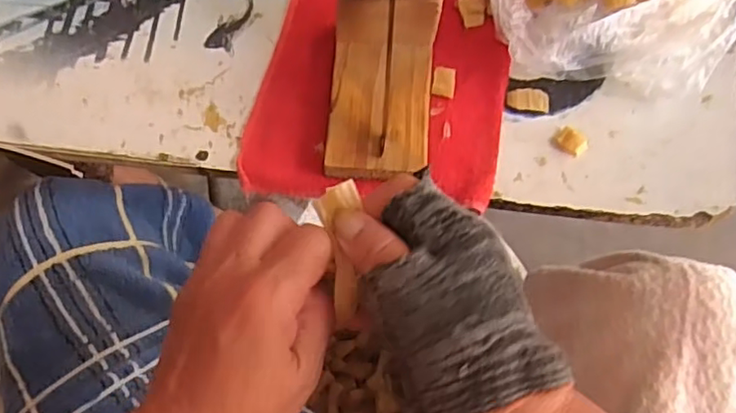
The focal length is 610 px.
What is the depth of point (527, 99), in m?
0.382
